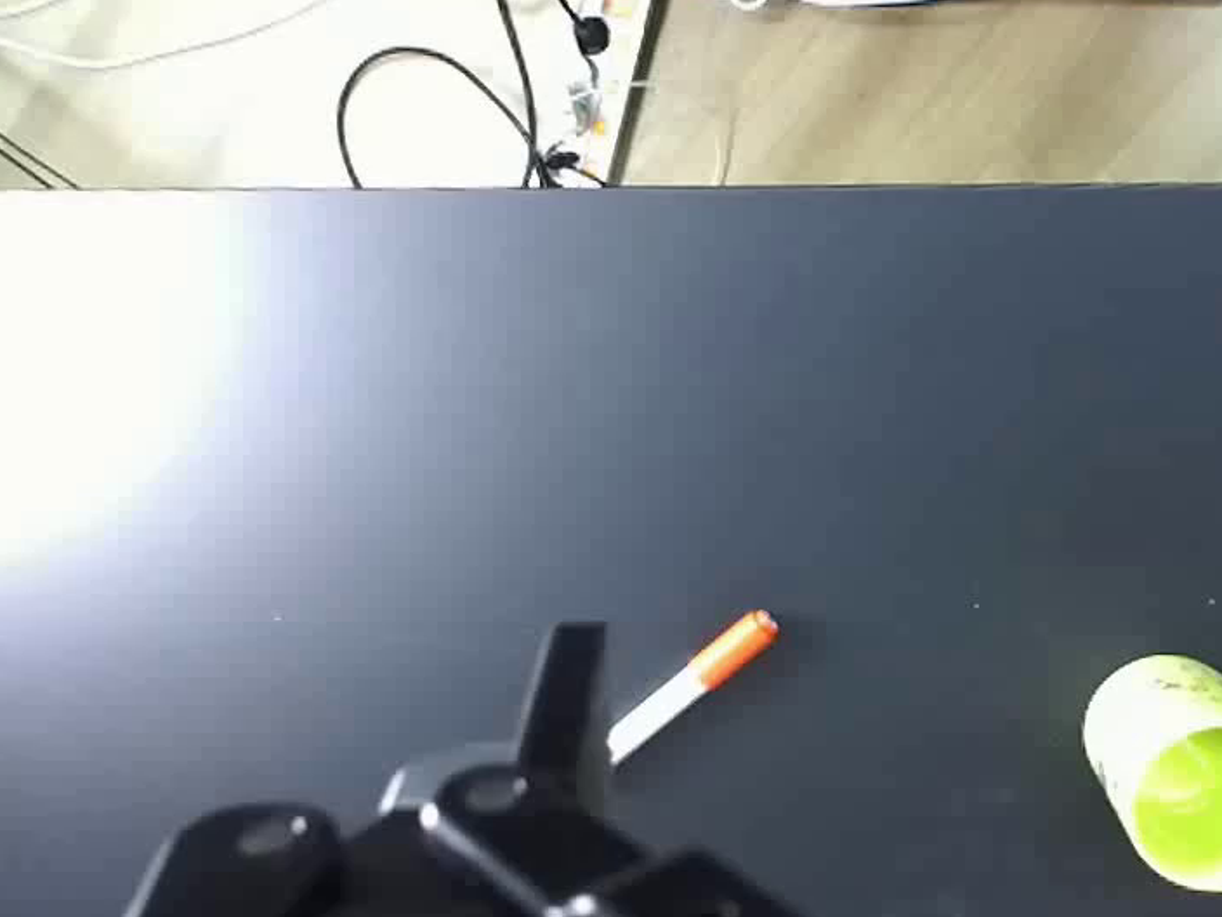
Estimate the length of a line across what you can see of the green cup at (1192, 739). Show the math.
Physical span ~ 11.7 cm
Edges: (1181, 656), (1214, 893)
Span in pixels = sqrt((1214 - 1181)**2 + (893 - 656)**2) = 239 px
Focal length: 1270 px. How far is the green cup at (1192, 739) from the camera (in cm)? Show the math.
Depth = focal length * physical span / span in pixels = 1270 * 11.7 / 239 = 62.2 cm
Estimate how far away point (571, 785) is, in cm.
12.4
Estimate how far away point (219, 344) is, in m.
0.661
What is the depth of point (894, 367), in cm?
64.2
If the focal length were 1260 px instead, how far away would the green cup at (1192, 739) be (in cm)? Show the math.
Depth = focal length * physical span / span in pixels = 1260 * 11.7 / 239 = 61.7 cm
